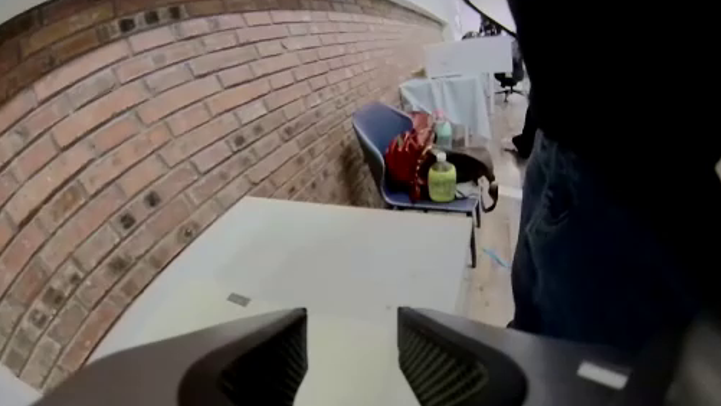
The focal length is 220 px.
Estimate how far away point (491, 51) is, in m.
1.14
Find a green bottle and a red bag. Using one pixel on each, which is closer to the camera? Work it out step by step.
Green bottle: at (442, 174), depth ≈ 75.3 cm
Red bag: at (406, 153), depth ≈ 86.0 cm
Depths: 75.3 < 86.0
Answer: green bottle
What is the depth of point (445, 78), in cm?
138.3
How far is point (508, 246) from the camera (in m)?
1.08
